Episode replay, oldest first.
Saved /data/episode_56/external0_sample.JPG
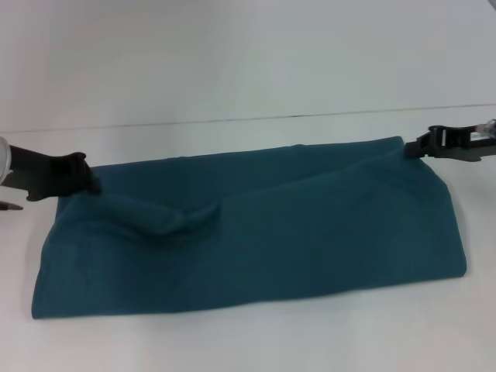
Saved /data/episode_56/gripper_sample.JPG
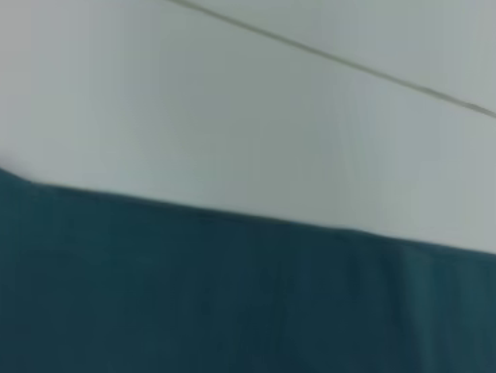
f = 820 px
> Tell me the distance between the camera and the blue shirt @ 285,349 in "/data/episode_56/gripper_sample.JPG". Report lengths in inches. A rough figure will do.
11
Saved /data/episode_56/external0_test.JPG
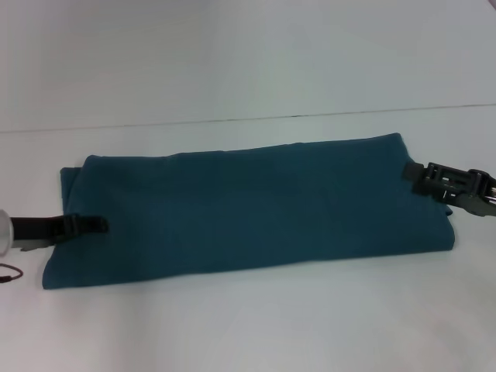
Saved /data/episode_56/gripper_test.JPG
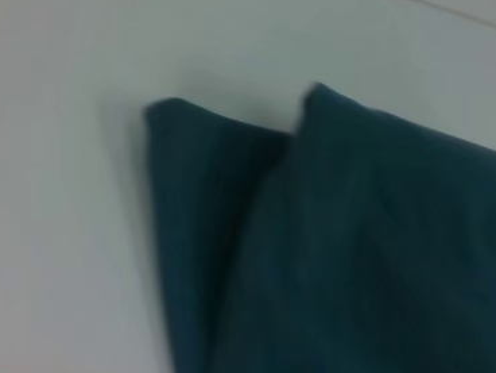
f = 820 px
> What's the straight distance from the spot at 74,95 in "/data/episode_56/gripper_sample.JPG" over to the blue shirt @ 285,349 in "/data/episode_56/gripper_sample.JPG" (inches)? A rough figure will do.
5
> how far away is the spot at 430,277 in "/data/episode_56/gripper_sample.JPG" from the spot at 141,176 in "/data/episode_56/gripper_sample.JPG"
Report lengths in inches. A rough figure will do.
5
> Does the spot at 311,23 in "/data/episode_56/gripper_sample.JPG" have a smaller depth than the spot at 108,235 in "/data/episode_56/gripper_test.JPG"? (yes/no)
No
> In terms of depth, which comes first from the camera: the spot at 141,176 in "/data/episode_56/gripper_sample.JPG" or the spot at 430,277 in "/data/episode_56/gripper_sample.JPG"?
spot at 141,176 in "/data/episode_56/gripper_sample.JPG"
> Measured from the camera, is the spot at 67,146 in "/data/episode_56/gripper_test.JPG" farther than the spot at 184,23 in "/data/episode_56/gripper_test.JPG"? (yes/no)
No
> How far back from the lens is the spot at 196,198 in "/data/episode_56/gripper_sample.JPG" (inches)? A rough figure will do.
12
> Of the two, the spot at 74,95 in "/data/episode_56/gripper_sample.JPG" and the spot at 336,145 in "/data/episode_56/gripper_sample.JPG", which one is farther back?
spot at 336,145 in "/data/episode_56/gripper_sample.JPG"
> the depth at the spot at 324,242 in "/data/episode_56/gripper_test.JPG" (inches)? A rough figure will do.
10
